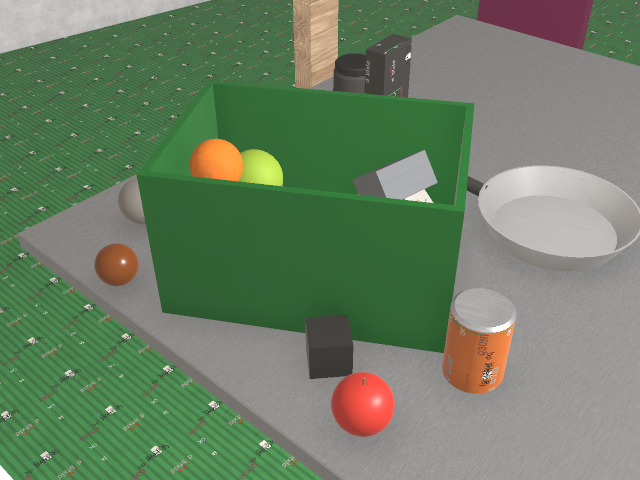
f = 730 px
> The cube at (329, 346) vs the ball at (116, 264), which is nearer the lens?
The cube.
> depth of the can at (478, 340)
818 millimetres.
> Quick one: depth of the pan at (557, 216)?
1155 millimetres.
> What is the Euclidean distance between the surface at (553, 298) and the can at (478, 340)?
242 millimetres.
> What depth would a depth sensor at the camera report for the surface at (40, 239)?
1123 millimetres.
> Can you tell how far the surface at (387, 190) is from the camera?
932 millimetres.
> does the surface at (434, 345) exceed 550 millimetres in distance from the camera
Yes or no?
Yes.
